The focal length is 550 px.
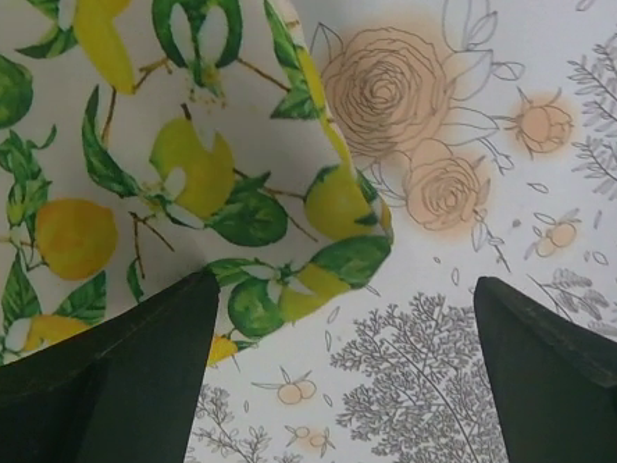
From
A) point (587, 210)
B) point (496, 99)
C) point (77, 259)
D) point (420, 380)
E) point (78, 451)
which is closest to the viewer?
point (78, 451)

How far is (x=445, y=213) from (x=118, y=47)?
11.5cm

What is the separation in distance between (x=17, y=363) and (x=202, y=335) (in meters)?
0.054

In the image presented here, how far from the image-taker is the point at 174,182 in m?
0.133

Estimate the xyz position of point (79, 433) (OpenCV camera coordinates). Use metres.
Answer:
(-0.032, 0.028, 0.080)

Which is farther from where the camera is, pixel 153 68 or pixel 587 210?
pixel 587 210

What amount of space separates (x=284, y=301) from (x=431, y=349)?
0.091 m

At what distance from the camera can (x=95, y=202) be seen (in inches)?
5.43

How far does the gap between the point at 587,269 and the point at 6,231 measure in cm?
19.6

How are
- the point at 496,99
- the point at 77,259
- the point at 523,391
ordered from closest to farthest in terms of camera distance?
1. the point at 523,391
2. the point at 77,259
3. the point at 496,99

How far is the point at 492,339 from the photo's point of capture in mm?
131

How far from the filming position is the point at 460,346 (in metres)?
0.216

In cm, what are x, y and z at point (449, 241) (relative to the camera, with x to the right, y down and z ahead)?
(5.0, 0.3, 19.1)

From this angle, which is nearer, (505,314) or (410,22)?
(505,314)

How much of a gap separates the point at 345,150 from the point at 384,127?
0.149 ft

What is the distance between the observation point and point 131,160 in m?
0.132

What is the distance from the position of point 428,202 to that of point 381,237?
0.054 m

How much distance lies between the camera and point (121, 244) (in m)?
0.142

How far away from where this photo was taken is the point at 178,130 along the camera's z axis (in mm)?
128

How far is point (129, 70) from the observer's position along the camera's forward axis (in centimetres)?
12.4

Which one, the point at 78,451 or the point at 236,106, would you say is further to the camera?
the point at 236,106

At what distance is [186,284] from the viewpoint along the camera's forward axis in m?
0.137

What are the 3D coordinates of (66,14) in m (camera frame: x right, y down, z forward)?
(-0.052, -0.047, 0.121)
